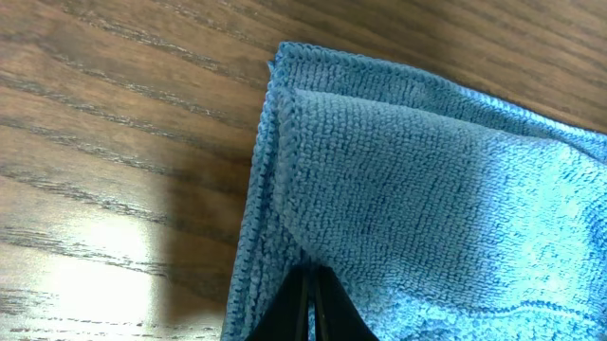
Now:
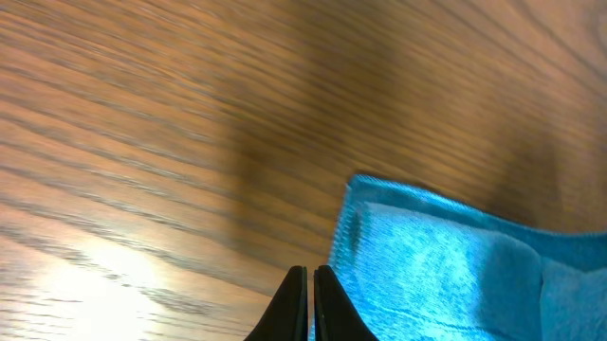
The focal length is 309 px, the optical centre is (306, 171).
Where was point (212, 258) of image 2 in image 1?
[20, 210]
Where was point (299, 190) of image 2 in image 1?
[181, 77]
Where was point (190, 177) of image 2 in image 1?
out of view
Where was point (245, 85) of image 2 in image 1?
out of view
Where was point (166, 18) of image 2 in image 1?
out of view
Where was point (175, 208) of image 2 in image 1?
out of view
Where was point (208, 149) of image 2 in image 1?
out of view
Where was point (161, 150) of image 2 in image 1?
out of view
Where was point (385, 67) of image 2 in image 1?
out of view
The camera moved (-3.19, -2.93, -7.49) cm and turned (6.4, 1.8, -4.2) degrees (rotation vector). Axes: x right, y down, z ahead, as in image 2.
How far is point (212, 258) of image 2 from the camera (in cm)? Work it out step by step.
Same point in image 1: (20, 210)
Lens distortion: small
Corrected for the turn = (20, 210) rotated by (-6.4, -1.8, 4.2) degrees = (-7, 225)
Shift in x = -7 − 212 = -219 px
Pixels from centre = -7 − 306 = -313 px
Depth = (focal length × move right − pixels from centre × move ahead) / shift = (309 × (-3.19) − (-313) × (-7.49)) / (-219) = (-985.71 − 2344.37) / (-219) = -3330.08 / (-219) = 15.2 cm
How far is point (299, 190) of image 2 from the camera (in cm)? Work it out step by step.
Same point in image 1: (181, 77)
Lens distortion: small
Corrected for the turn = (181, 77) rotated by (-6.4, -1.8, 4.2) degrees = (179, 104)
Shift in x = 179 − 299 = -120 px
Pixels from centre = 179 − 306 = -127 px
Depth = (focal length × move right − pixels from centre × move ahead) / shift = (309 × (-3.19) − (-127) × (-7.49)) / (-120) = (-985.71 − 951.23) / (-120) = -1936.94 / (-120) = 16.1 cm
